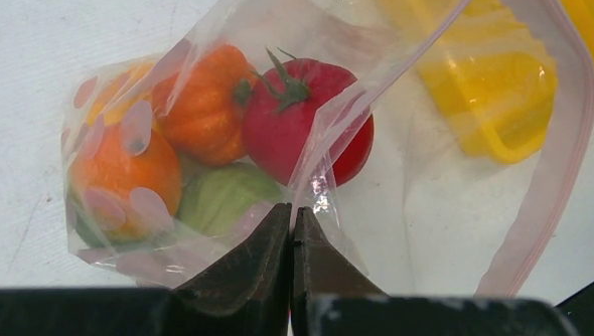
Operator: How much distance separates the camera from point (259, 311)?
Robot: approx. 6.9 centimetres
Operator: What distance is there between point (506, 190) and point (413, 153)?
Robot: approx. 10.0 centimetres
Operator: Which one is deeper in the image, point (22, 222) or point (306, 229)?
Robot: point (22, 222)
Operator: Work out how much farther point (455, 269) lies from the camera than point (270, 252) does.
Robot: approx. 28.3 centimetres
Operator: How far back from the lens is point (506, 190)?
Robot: approx. 40.5 centimetres
